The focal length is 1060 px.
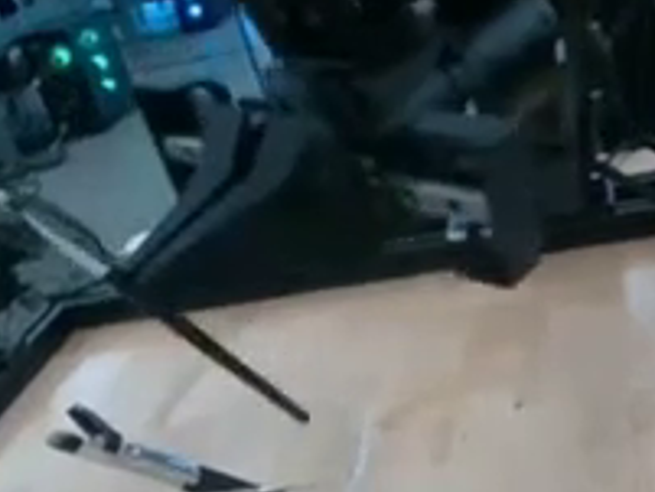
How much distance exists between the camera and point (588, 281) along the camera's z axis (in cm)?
63.6

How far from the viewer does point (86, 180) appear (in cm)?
392.4

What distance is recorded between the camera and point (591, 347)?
56.3 cm

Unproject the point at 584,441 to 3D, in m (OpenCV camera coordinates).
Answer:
(0.121, 0.092, 0.484)

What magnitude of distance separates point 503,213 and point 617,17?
2.163 feet

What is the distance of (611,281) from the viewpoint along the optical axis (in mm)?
627

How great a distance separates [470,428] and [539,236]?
208 millimetres

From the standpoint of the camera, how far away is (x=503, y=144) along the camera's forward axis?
324 mm

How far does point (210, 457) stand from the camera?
0.576 meters

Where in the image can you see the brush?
[219, 363]

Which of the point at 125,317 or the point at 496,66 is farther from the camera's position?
the point at 125,317

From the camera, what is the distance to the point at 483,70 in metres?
0.397

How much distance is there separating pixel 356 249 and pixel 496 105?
3.17 inches

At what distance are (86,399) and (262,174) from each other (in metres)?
0.367

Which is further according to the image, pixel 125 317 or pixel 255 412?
pixel 125 317

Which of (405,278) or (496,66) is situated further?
(405,278)

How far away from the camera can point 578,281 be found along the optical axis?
2.099 feet

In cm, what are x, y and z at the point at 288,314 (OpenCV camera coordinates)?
(-2.3, 4.6, 71.7)
